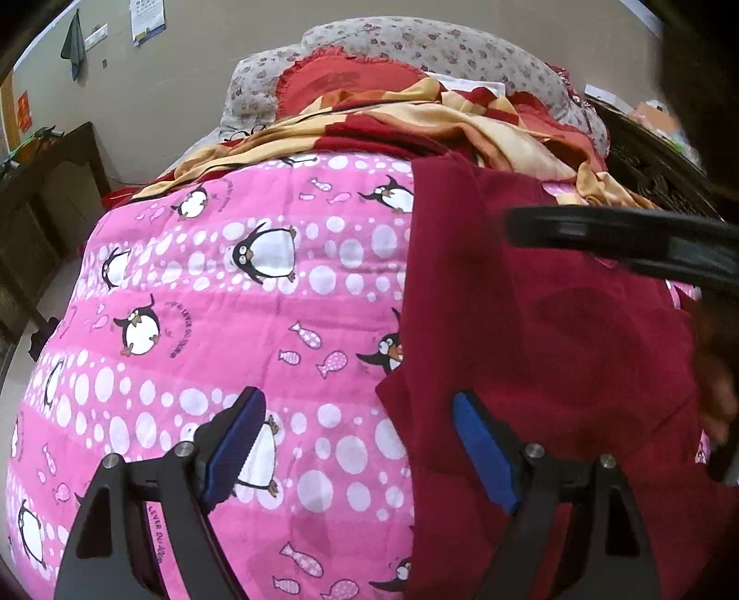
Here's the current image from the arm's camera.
(1) Is the camera more than 11 cm away from the surface at x=287, y=420?
[a] No
[b] Yes
Solution: [b]
(2) please estimate depth for the surface at x=194, y=334
[a] 5 cm
[b] 17 cm
[c] 9 cm
[d] 2 cm
Solution: [b]
(3) The surface at x=434, y=521 and the surface at x=311, y=164: which one is nearer to the camera?
[a] the surface at x=311, y=164
[b] the surface at x=434, y=521
Solution: [b]
(4) Do you think the surface at x=267, y=199 or the surface at x=403, y=505 is closer to the camera?
[a] the surface at x=403, y=505
[b] the surface at x=267, y=199
Solution: [a]
(5) Calculate the distance from the surface at x=311, y=164 to the surface at x=267, y=199.
[a] 11 cm
[b] 2 cm
[c] 6 cm
[d] 4 cm
Solution: [c]
(6) Distance from the surface at x=489, y=145 to the surface at x=194, y=334?
[a] 21 cm
[b] 31 cm
[c] 15 cm
[d] 45 cm
Solution: [b]
(7) Measure how far the surface at x=434, y=521 and the surface at x=287, y=420 are from each other.
[a] 19 cm
[b] 10 cm
Solution: [b]
